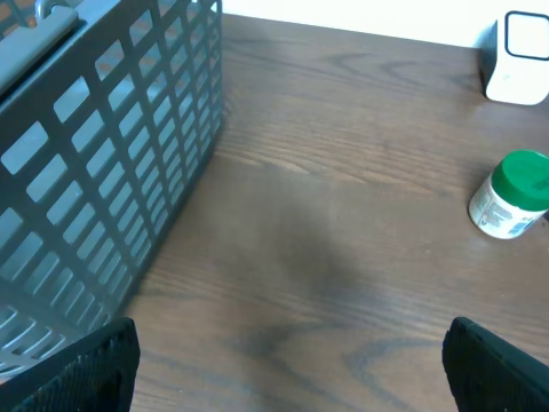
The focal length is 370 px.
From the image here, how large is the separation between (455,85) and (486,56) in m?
0.071

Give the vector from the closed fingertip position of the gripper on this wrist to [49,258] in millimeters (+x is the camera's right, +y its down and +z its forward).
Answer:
(-132, -4, 122)

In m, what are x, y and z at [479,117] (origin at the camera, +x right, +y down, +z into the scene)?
(0.302, -0.130, 0.531)

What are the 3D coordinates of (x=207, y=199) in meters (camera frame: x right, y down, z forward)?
(-0.079, -0.007, 0.445)

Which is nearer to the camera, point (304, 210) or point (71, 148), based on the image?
point (71, 148)

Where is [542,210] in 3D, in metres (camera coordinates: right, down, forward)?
(0.270, 0.004, 0.361)

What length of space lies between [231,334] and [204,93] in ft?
0.774

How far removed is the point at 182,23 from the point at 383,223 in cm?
29.1

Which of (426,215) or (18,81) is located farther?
(426,215)

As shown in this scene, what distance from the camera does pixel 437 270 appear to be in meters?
0.395

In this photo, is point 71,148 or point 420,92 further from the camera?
point 420,92

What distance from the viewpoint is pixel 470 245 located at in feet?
1.350

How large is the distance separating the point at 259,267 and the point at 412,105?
0.341 meters

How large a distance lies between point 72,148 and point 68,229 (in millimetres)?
52

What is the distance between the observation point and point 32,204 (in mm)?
189

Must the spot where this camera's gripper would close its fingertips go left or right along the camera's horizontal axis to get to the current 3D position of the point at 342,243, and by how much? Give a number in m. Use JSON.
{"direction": "right", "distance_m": 0.073}

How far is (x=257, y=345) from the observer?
0.353 metres

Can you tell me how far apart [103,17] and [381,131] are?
0.408 meters

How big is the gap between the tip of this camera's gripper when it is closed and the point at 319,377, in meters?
0.273

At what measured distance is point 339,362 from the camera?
344mm

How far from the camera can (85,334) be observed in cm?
28.6

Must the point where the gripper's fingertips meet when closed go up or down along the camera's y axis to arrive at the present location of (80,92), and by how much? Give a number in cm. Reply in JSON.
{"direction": "up", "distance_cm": 9.5}

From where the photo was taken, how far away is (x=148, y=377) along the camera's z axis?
1.106 feet

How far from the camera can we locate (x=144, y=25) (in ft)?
0.775

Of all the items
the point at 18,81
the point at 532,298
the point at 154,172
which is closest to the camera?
the point at 18,81

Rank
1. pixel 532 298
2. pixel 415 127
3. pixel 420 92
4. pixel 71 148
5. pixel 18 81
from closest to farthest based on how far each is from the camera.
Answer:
pixel 18 81 → pixel 71 148 → pixel 532 298 → pixel 415 127 → pixel 420 92

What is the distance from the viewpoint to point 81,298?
0.264m
